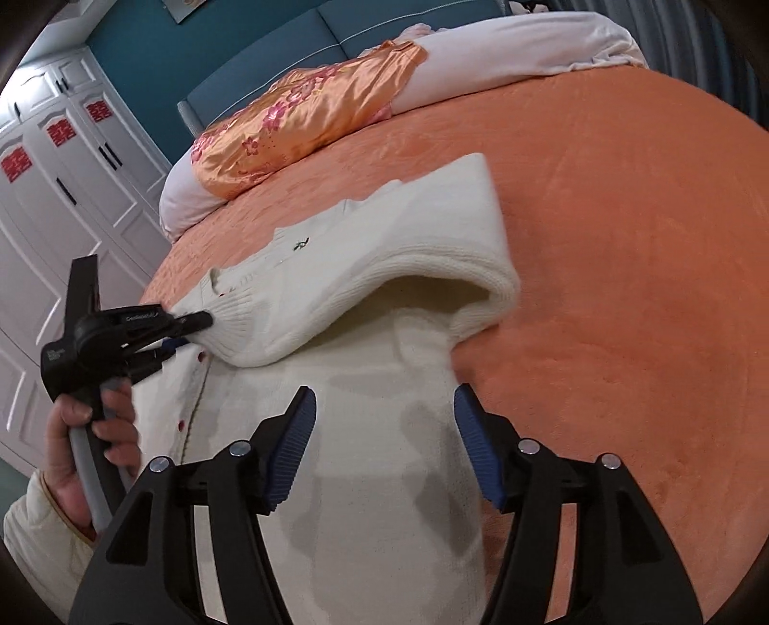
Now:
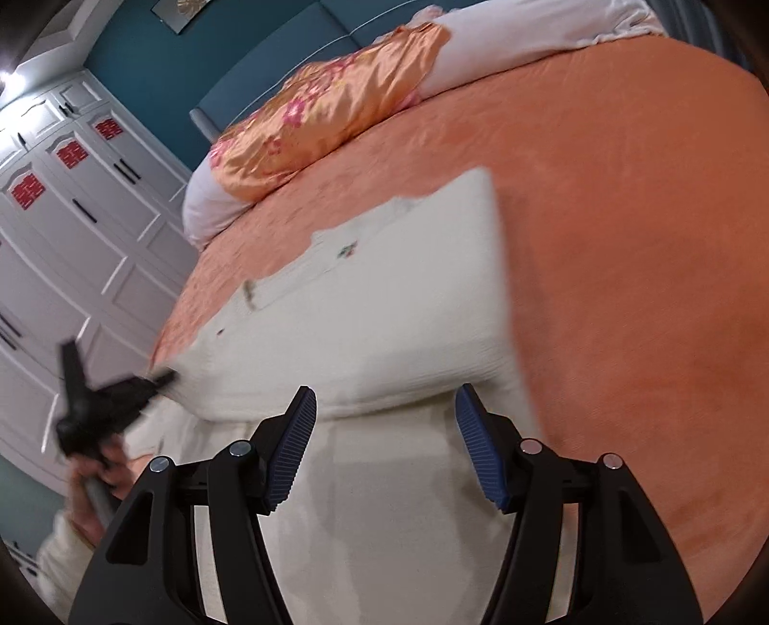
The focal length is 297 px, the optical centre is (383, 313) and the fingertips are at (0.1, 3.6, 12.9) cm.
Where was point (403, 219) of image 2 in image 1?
[347, 217]
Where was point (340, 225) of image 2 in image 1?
[299, 223]
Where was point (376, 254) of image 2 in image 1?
[324, 247]
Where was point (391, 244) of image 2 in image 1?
[334, 237]
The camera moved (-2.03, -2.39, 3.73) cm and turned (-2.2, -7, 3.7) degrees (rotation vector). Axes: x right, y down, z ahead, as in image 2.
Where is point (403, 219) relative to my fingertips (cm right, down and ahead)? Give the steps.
In image 1: (347, 217)
Lens distortion: too large to triangulate
Depth by eye ~ 22.0 cm
Right of the camera ~ 1.5 cm
Down from the camera ~ -7.2 cm
Offset = (right, down, depth) - fingertips = (1.5, -7.2, 22.0) - (0.1, 3.6, 12.9) = (1.4, -10.8, 9.1) cm
Between the fingers? no
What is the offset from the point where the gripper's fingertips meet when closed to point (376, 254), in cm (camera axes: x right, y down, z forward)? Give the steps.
In image 1: (324, 247)
Lens distortion: too large to triangulate
Depth by eye ~ 21.9 cm
Right of the camera = (x - centre x) * depth / focal length = (376 - 383) * 21.9 / 297 = -0.5 cm
Down from the camera = (y - centre y) * depth / focal length = (254 - 313) * 21.9 / 297 = -4.4 cm
Offset = (right, down, depth) - fingertips = (-0.5, -4.4, 21.9) - (0.1, 3.6, 12.9) = (-0.6, -8.0, 9.0) cm
Between the fingers? no
